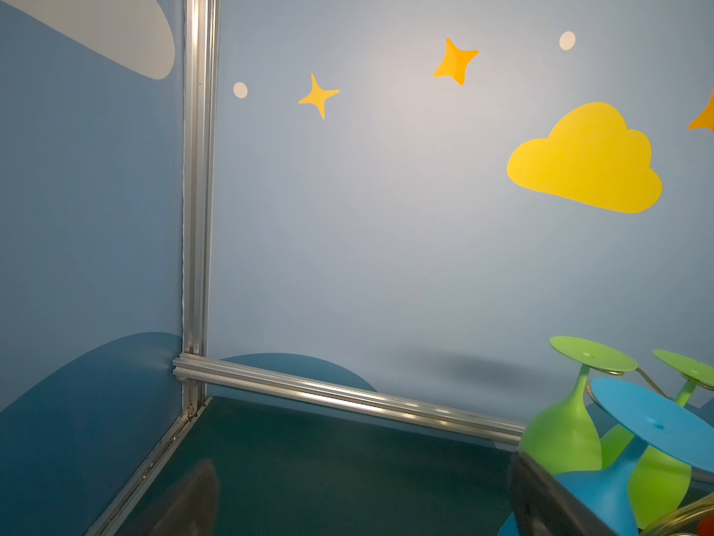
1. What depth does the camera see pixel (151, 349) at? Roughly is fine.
461 millimeters or so.
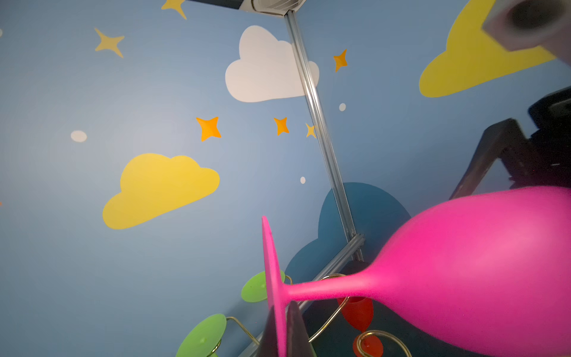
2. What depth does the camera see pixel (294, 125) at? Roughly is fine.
713 millimeters or so.
